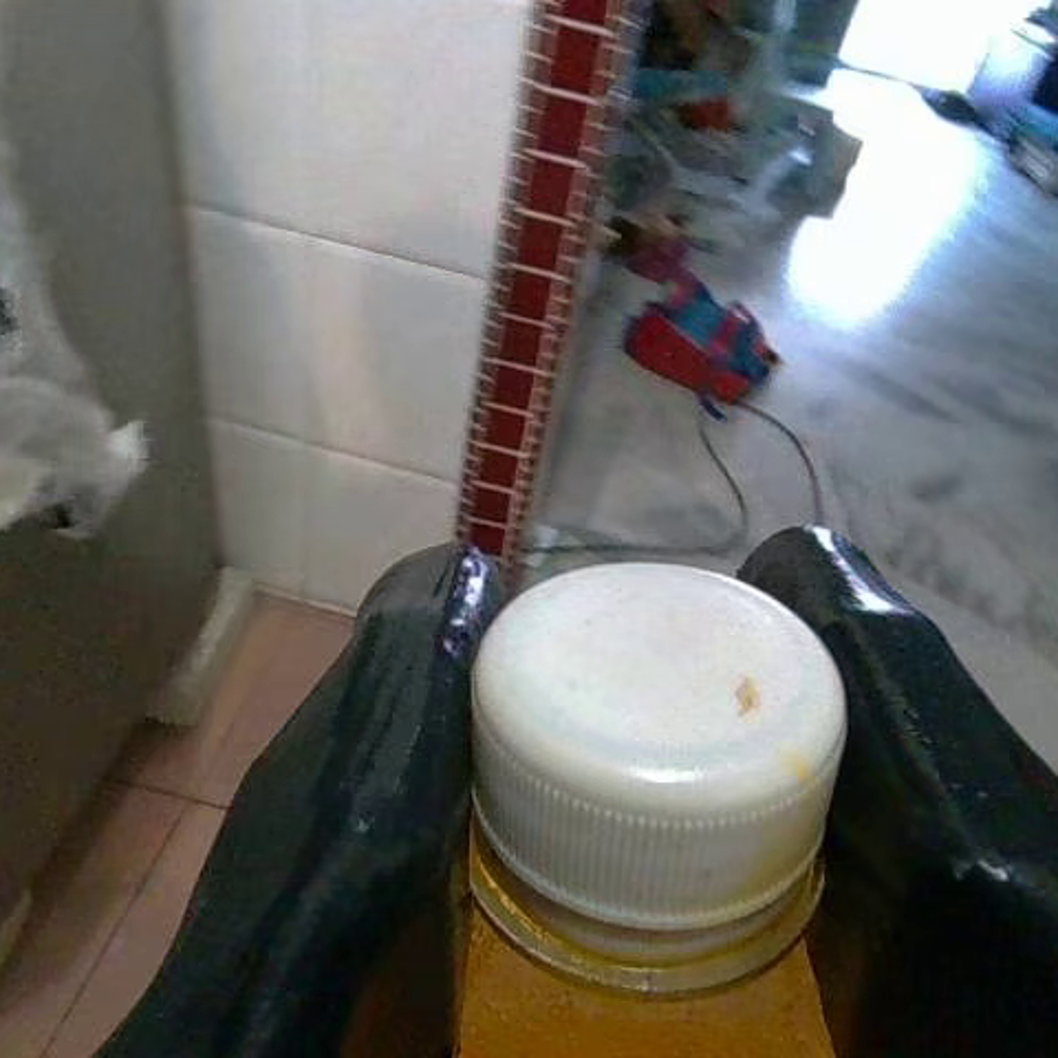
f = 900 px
Q: the white ribbed cap how wide
[centimeters]
A: 2.7 cm
Q: What's the range from the camera to the white ribbed cap in centimeters?
A: 6.5 cm
